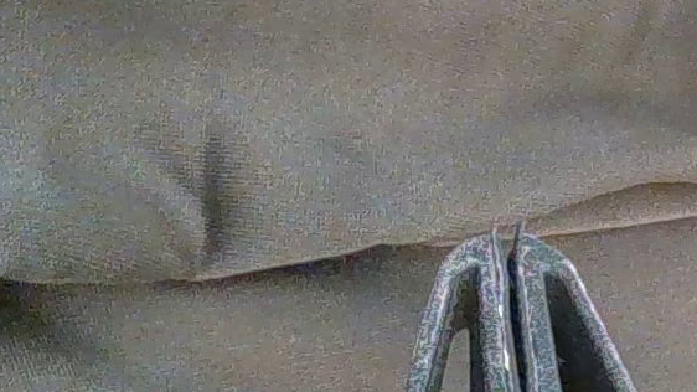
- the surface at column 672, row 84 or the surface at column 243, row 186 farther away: surface at column 672, row 84
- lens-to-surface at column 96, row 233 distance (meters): 0.154
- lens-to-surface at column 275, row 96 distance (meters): 0.167
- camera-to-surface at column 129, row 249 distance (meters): 0.156
